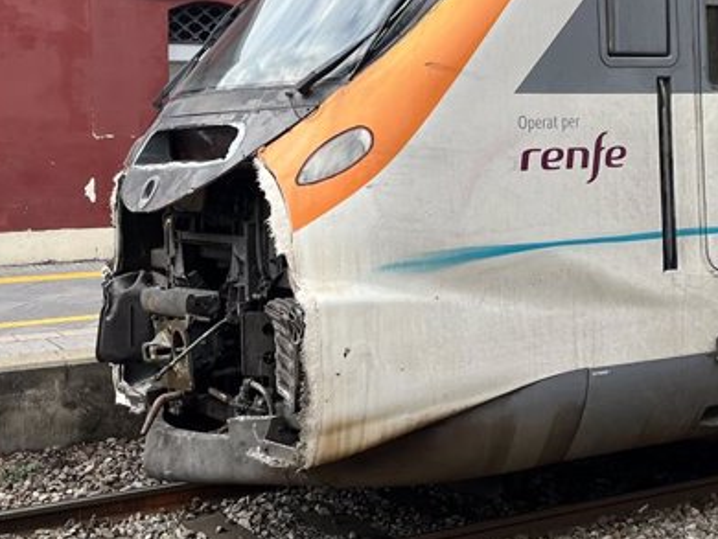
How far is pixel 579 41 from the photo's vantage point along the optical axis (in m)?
5.36

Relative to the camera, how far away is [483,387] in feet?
17.2

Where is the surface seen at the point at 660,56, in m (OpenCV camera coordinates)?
(1.29, -0.91, 5.54)

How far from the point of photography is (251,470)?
535 centimetres

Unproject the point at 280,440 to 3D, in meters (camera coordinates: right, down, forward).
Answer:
(-0.31, 0.67, 5.22)

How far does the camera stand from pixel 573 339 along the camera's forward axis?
5.41 metres

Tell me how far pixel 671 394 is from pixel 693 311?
1.24 ft

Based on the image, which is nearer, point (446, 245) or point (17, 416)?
point (446, 245)

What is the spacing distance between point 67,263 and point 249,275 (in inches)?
381

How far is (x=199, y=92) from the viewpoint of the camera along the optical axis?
6.16m

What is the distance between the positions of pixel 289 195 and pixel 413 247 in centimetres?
52

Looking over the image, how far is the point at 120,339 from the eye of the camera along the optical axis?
6.17m

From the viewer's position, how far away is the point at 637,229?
5.52 meters

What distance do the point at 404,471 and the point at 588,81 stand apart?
1.77 meters

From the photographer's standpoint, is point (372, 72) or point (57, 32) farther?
point (57, 32)

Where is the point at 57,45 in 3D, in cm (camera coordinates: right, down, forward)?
(-330, -247, 1461)

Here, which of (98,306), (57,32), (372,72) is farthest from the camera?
(57,32)

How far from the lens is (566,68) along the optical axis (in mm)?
5331

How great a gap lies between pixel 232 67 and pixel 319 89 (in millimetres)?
1026

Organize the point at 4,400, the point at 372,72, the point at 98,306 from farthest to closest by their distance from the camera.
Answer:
the point at 98,306, the point at 4,400, the point at 372,72

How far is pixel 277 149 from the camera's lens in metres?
5.08

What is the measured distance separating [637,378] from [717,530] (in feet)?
3.32

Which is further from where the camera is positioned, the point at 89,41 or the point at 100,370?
the point at 89,41
